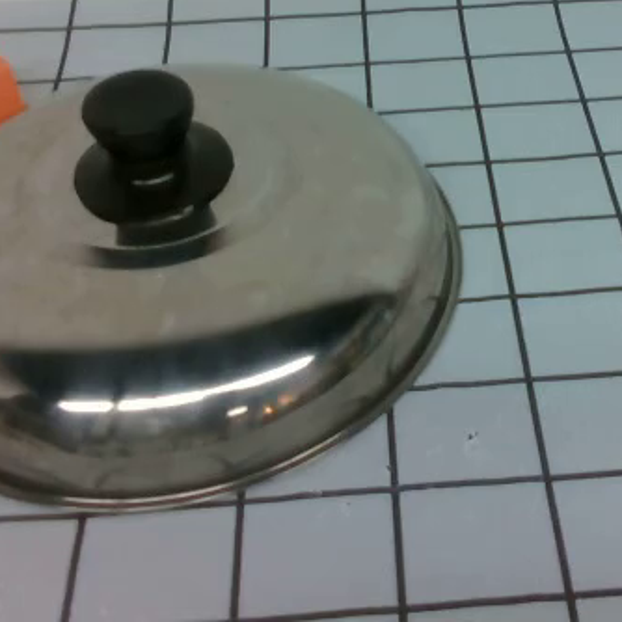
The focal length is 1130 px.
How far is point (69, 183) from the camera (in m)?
0.41
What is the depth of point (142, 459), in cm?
35.1
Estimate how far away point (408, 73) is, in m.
0.53
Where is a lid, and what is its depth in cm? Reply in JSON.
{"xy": [151, 313], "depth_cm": 36.4}
